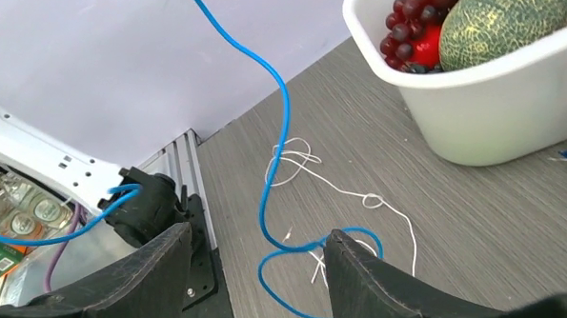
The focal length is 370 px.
- The white basket located at (494, 112), left of the hand or right of it?
= right
- What's the approach distance from the fingertips to the white basket located at (494, 112), in centimeters?
= 16
